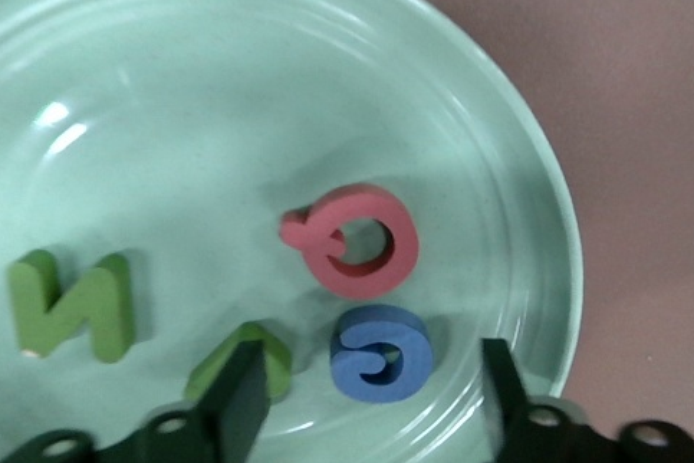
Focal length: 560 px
The in-plane displacement between the gripper axis and the mint green plate @ (x=167, y=78) amounts to 5 cm to the left and 8 cm up.
